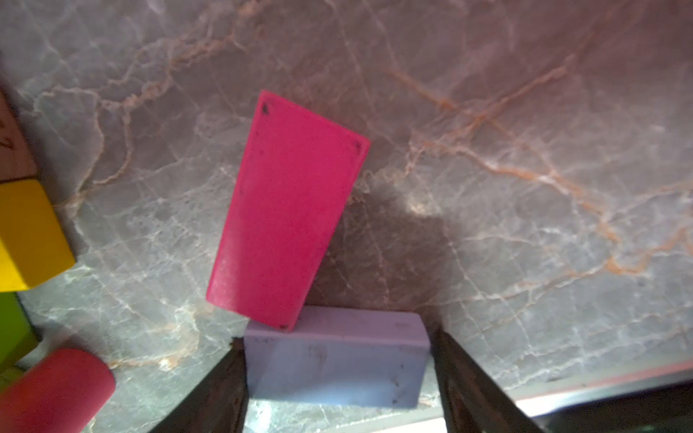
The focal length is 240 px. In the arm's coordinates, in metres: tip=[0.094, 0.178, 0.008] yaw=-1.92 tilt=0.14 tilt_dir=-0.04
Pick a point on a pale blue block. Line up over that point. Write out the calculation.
Pale blue block: at (333, 365)
Going straight down, the gripper lands at: (343, 350)
Error right in the picture ≈ -0.003 m
Error up in the picture ≈ 0.008 m, after correcting for the viewing angle (in raw pixels, the point is below the landing spot)
Picture right, in the arm's axes = (cos(yaw), sin(yaw)) = (cos(-1.92), sin(-1.92)) = (-0.342, -0.940)
Picture up, in the arm's axes = (-sin(yaw), cos(yaw)) = (0.940, -0.342)
Move = error right × picture right + error up × picture up = -0.003 × (-0.342, -0.940) + 0.008 × (0.940, -0.342) = (0.009, 0.000) m
Goal = tip + move = (0.094, 0.178) + (0.009, 0.000) = (0.103, 0.178) m
Distance to move = √(0.009² + 0.000²) = 0.009 m
Already lined up (within 0.02 m)? 0.009 < 0.02, so yes
